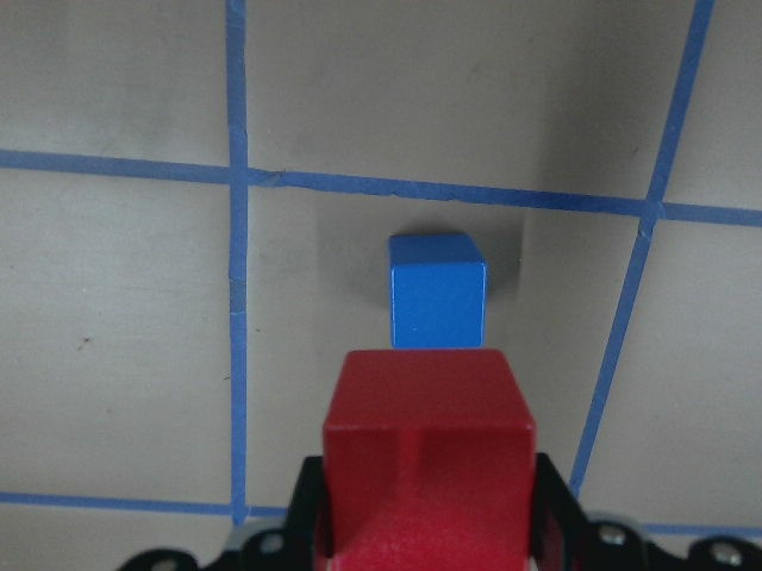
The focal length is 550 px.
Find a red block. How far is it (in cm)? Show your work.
Position in the image: (430, 428)
Opposite edges: (324, 460), (533, 460)
Span in the image = 533 − 324 = 209 px
True span ≈ 4.9 cm
Distance = focal length × true span / span in the image = 550 × 4.9 / 209 = 12.9 cm
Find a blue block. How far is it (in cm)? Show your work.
Position in the image: (437, 274)
Opposite edges: (391, 291), (485, 291)
Span in the image = 485 − 391 = 94 px
True span ≈ 4.8 cm
Distance = focal length × true span / span in the image = 550 × 4.8 / 94 = 28.1 cm
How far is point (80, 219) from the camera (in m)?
0.310
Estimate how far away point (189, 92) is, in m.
0.287
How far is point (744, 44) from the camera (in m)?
0.286
